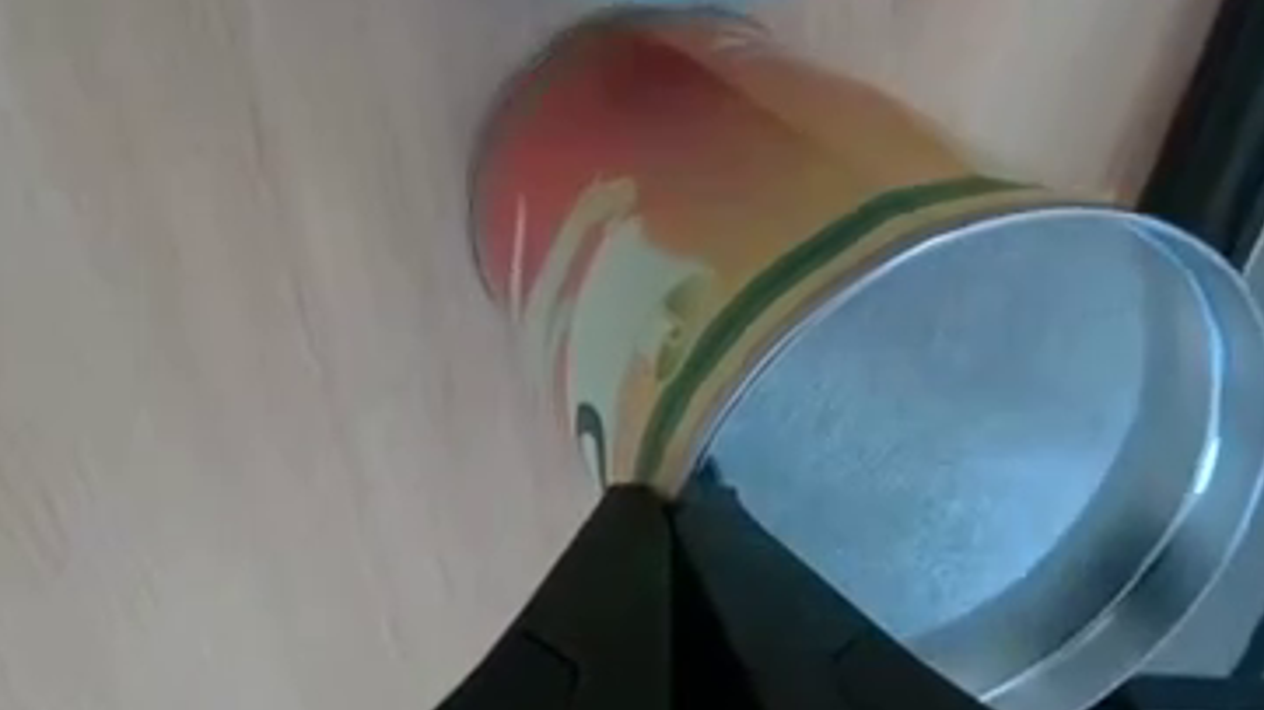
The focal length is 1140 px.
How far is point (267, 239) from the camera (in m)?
0.192
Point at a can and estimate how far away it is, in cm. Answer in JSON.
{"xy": [947, 355], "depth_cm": 12.9}
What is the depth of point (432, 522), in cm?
22.6
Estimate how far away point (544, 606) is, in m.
0.077
